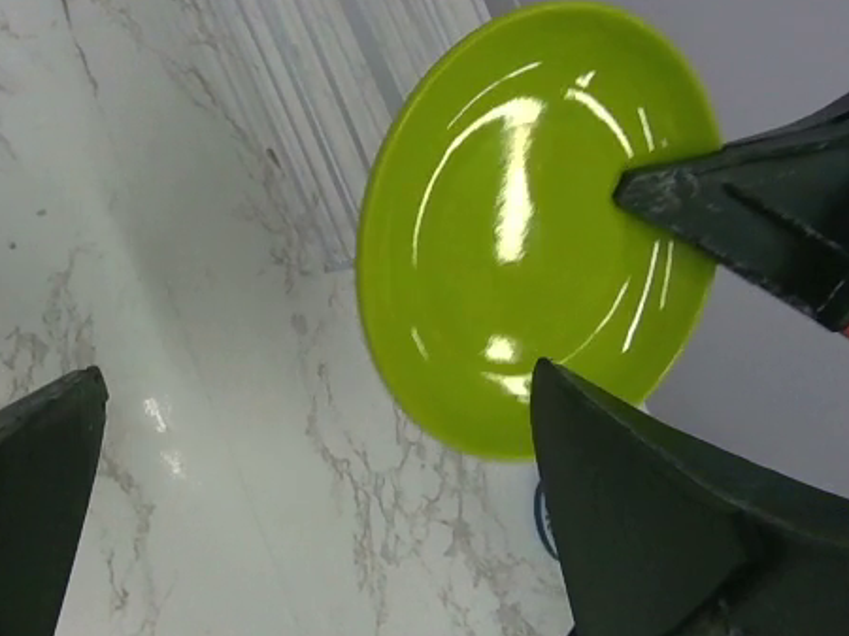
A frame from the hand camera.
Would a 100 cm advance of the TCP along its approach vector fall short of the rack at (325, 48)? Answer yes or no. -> no
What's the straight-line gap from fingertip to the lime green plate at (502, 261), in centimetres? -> The lime green plate at (502, 261) lies roughly 13 cm from the fingertips.
